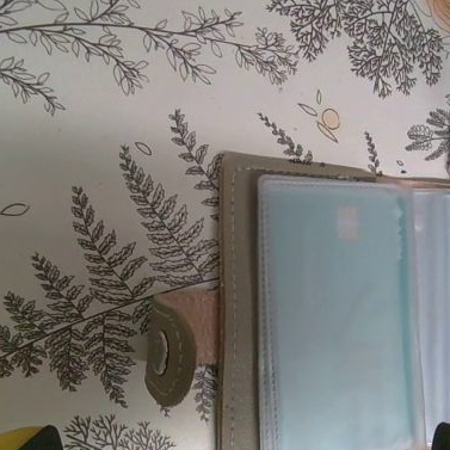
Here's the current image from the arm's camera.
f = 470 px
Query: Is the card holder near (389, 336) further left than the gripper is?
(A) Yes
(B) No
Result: B
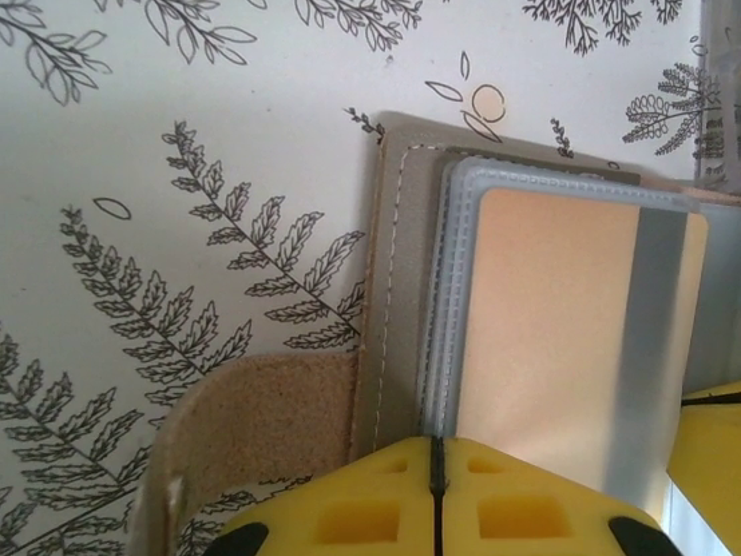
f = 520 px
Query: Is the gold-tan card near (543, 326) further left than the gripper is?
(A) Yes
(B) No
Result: B
